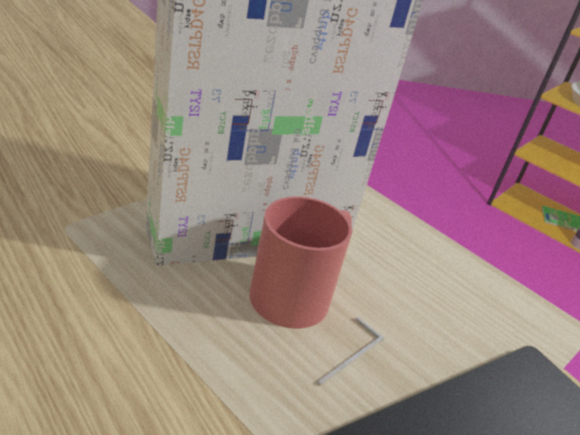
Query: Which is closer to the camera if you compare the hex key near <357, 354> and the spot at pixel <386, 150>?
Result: the hex key near <357, 354>
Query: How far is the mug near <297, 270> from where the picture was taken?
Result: 48.8 cm
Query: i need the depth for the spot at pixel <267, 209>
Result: 50.9 cm
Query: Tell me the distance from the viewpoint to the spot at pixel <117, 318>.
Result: 49.8 cm
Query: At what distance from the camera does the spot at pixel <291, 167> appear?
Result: 54.4 cm
